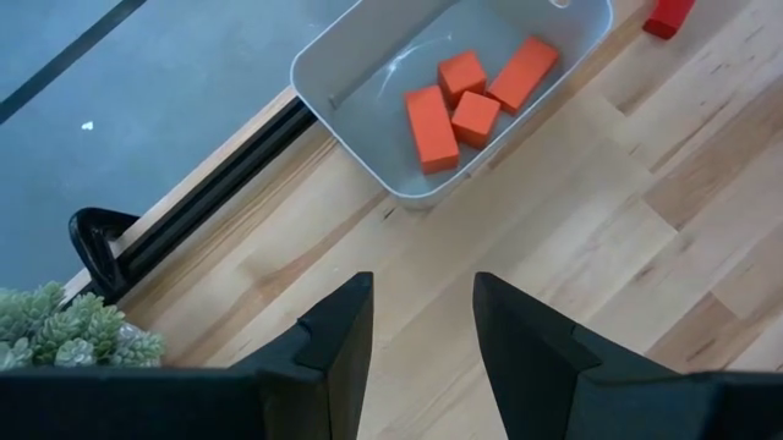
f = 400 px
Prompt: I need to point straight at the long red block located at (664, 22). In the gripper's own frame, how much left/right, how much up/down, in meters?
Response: Shift 0.210 meters to the right and 0.101 meters up.

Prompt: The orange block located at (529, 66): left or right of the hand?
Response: Right!

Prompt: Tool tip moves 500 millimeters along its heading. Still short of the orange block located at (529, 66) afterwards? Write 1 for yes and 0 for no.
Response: 0

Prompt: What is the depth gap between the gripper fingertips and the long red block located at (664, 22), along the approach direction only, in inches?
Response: About 10.3 inches along the axis.

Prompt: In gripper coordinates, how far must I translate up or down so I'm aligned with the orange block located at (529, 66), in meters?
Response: The TCP, moving up or down in the tool frame to center on the orange block located at (529, 66), needs to go 0.066 meters up.

